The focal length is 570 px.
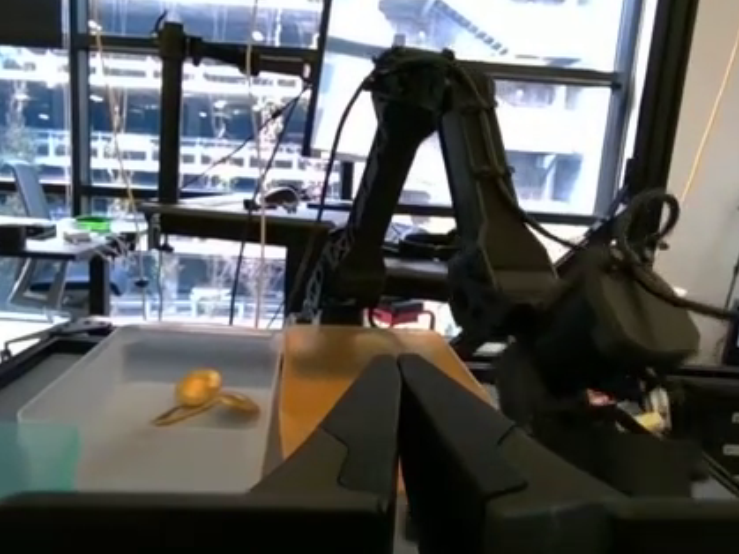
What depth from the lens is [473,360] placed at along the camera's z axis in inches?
29.92

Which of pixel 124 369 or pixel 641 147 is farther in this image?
pixel 641 147

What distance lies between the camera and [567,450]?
1.071 feet

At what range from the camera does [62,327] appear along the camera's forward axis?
0.741 meters

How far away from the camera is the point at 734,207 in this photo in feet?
10.677

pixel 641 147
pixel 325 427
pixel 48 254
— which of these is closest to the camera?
pixel 325 427

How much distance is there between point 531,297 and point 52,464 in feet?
1.149

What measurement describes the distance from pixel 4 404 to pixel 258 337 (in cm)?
27.4

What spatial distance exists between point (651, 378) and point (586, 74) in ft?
11.444

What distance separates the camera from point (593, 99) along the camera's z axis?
342.8cm

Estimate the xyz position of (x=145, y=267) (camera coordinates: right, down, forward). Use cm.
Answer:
(-96.9, -4.1, 241.3)

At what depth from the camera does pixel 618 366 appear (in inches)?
12.44

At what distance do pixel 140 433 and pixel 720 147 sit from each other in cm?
356.1

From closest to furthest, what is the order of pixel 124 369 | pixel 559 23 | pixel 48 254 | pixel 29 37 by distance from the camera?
pixel 124 369 → pixel 48 254 → pixel 29 37 → pixel 559 23

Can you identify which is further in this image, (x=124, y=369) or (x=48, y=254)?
(x=48, y=254)

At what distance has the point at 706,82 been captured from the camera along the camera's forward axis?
3116 millimetres

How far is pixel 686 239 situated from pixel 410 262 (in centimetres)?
268.6

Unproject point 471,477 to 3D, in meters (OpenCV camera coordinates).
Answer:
(0.011, 0.022, 0.064)

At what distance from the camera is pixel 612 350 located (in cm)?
30.8

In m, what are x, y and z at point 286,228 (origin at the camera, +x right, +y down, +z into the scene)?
(-0.175, -0.101, 1.188)

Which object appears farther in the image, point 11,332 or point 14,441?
point 11,332

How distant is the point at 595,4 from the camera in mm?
3331

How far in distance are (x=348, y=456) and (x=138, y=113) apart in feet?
11.302
